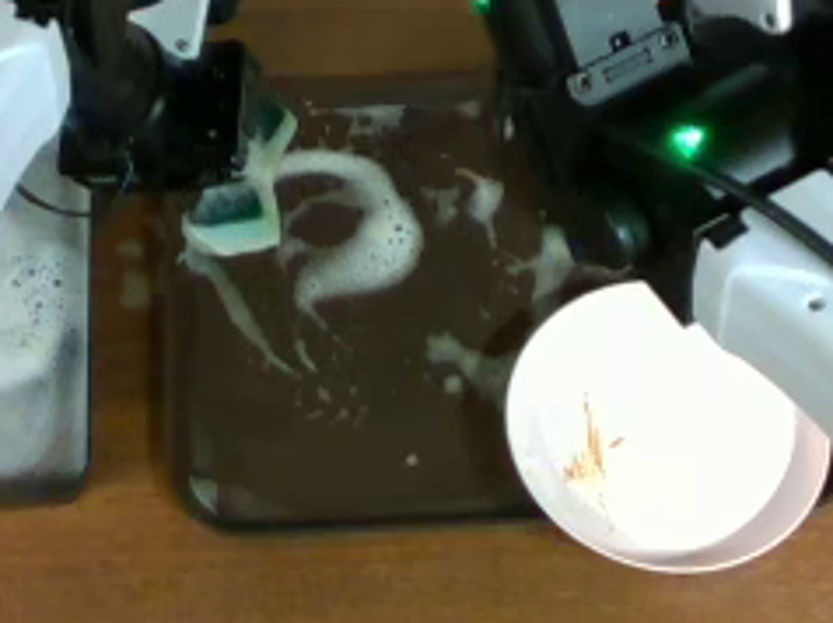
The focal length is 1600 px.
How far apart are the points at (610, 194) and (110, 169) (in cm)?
31.4
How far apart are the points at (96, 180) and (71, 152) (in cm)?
1.9
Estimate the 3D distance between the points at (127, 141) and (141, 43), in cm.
4.8
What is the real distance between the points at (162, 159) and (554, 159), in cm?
23.0
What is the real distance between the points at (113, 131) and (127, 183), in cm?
5.8
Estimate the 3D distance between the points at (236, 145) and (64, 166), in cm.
9.5
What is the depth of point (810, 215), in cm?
52.5
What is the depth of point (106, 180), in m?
0.795
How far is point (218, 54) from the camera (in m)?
0.779
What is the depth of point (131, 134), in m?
0.749
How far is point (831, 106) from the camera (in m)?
0.647
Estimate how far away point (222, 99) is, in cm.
77.2
